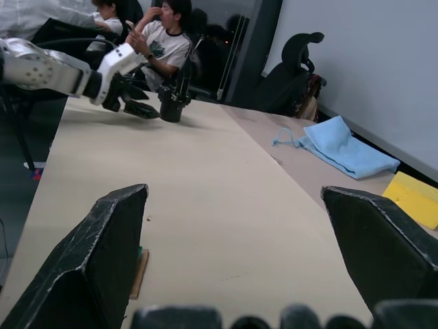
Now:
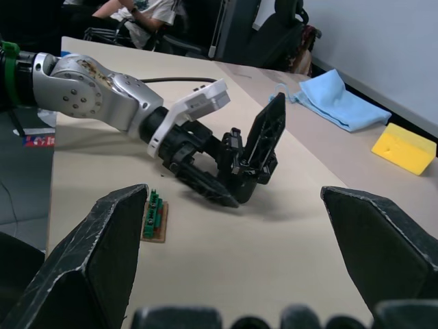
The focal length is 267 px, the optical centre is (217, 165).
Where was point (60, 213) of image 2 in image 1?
[26, 257]
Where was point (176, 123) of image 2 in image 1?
moved
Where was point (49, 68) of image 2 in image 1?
moved
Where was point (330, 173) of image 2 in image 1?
hidden
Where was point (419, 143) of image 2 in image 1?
[431, 194]
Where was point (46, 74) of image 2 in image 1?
moved
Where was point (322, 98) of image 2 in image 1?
[327, 144]
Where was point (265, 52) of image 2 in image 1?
[271, 97]
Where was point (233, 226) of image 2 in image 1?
[219, 282]
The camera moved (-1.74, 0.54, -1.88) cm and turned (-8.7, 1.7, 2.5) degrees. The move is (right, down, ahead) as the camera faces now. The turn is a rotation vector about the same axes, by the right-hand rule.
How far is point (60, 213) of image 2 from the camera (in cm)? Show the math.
Same point in image 1: (26, 257)
Lens distortion: small
With the camera's turn undone = (26, 257) rotated by (8.7, -1.7, -2.5) degrees = (25, 223)
Disparity in x = 25 - 60 = -35 px
Pixels from centre = 25 - 217 = -192 px
Depth = (focal length × move right - pixels from centre × move ahead) / disparity = (267 × (-1.74) - (-192) × (-1.88)) / (-35) = (-464.58 - 360.96) / (-35) = -825.54 / (-35) = 23.6 cm
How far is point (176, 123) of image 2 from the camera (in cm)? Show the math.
Same point in image 1: it moved, so can't triangulate
Depth by eye ≈ 29.5 cm
